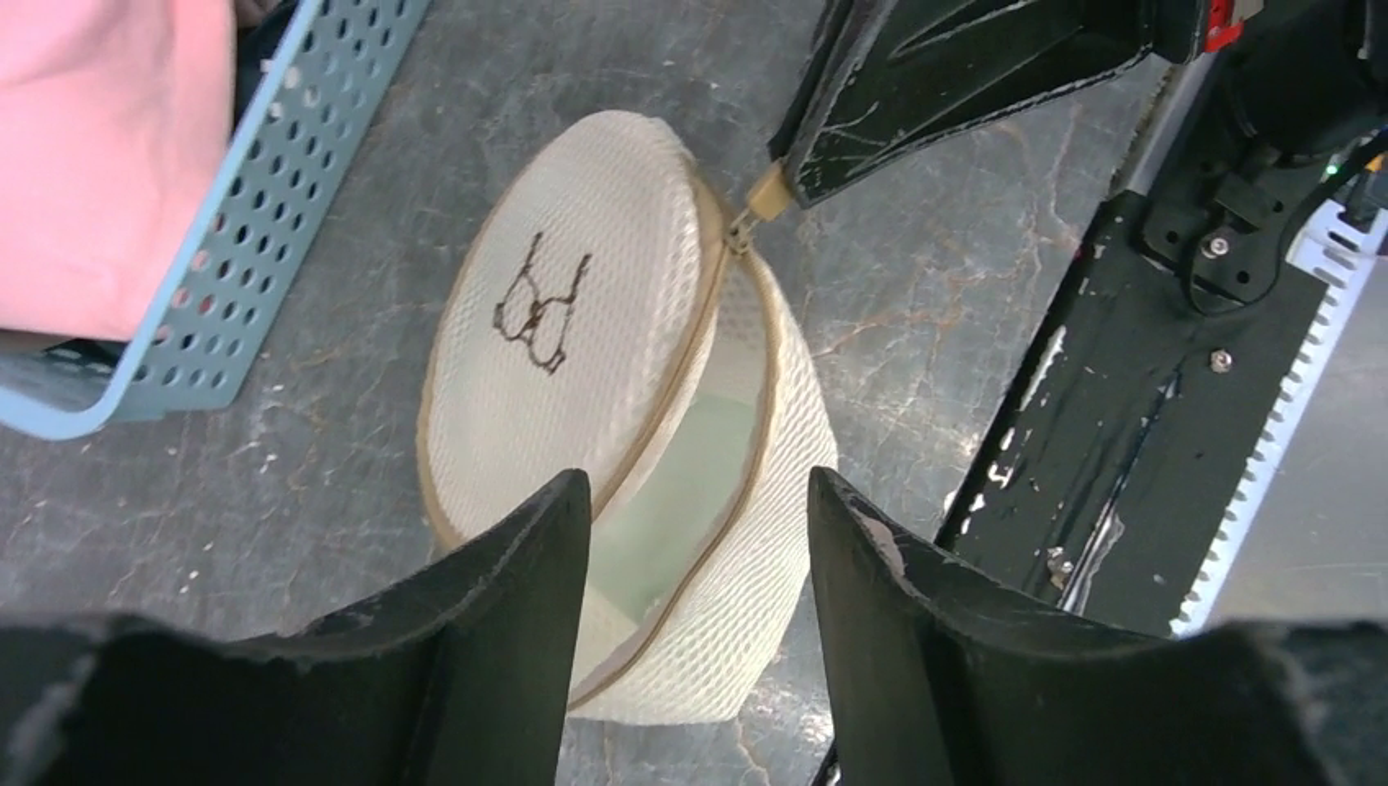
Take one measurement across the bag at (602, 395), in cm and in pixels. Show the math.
True size ≈ 18.3 cm
Opposite edges: (480, 232), (781, 635)
Size in pixels = √((781 - 480)² + (635 - 232)²) = 503 px
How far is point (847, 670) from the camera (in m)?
0.108
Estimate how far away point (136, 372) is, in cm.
23.5
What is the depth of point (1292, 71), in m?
0.310
